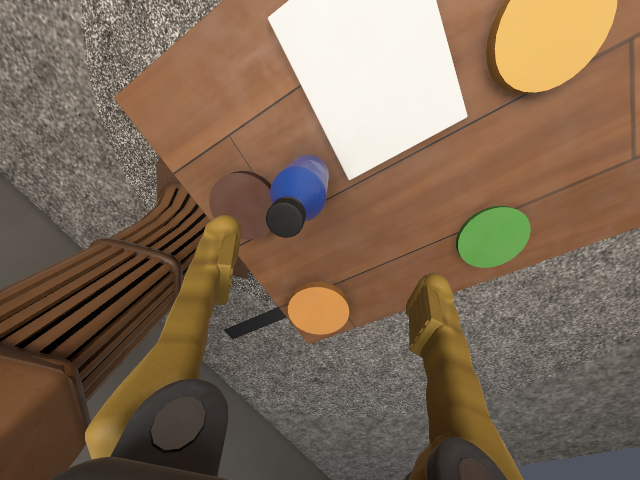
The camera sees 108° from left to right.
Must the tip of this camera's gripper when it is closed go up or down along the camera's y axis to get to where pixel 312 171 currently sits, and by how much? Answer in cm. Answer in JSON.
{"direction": "up", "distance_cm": 7.9}

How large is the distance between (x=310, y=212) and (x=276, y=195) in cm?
3.3

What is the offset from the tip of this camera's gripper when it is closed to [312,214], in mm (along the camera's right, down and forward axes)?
(-12, -38, 84)

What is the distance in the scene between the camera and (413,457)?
7.147 ft

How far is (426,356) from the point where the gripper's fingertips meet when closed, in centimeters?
6.4

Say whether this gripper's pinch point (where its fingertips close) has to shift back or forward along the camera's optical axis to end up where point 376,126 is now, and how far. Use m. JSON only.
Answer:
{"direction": "forward", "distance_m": 0.159}

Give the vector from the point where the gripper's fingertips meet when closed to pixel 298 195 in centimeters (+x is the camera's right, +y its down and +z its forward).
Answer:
(-2.3, -5.1, 5.8)

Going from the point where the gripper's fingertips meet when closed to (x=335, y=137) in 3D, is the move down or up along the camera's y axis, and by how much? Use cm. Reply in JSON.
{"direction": "up", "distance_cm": 14.6}

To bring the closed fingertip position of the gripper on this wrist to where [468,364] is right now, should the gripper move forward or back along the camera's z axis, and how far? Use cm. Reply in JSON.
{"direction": "back", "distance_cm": 5.0}

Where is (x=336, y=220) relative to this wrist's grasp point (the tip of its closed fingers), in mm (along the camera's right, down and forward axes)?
(20, -44, 224)

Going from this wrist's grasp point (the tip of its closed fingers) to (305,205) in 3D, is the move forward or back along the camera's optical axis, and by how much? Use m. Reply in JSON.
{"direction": "forward", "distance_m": 0.061}

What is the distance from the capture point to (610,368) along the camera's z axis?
5.089 ft

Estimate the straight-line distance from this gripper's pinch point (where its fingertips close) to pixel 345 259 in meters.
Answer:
0.256

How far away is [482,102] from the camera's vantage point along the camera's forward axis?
0.929 ft

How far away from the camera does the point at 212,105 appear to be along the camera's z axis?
0.301 metres

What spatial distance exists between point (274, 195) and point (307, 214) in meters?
0.034

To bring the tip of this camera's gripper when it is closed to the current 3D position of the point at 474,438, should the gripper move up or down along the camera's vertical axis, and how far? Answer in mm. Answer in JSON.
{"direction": "down", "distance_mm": 37}

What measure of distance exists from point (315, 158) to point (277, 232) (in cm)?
15.8

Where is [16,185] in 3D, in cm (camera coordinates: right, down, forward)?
(-158.5, -28.5, 122.7)

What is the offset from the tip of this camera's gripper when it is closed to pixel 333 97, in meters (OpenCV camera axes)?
(0.011, -0.186, 0.148)
